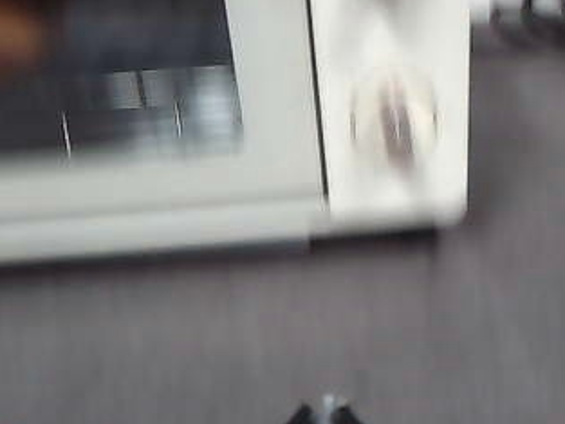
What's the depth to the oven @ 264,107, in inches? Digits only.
14.0
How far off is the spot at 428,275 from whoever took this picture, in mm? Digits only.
383
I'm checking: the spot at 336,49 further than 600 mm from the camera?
No
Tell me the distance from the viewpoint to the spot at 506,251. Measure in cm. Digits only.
39.5
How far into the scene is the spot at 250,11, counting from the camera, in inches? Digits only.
13.2
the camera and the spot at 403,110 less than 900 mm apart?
Yes
